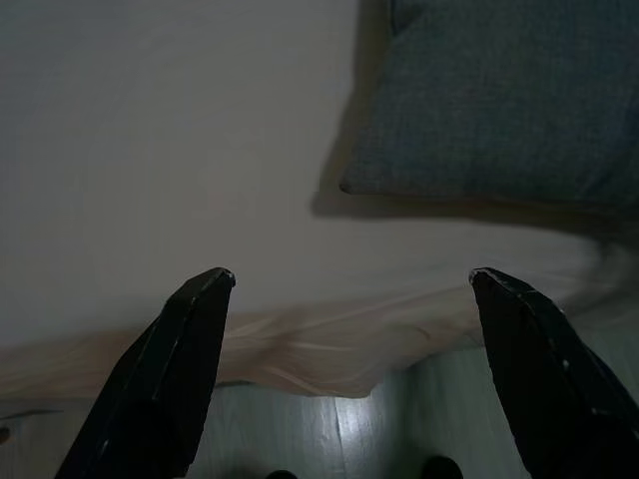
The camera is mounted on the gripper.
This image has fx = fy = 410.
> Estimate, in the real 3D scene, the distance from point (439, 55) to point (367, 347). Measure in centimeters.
21
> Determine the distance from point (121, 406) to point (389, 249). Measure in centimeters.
24
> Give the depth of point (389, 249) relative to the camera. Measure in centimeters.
29
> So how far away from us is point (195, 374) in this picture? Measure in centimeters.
8
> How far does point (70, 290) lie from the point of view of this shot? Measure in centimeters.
26
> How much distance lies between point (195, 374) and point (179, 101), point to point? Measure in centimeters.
29
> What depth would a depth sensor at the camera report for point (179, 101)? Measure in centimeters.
32
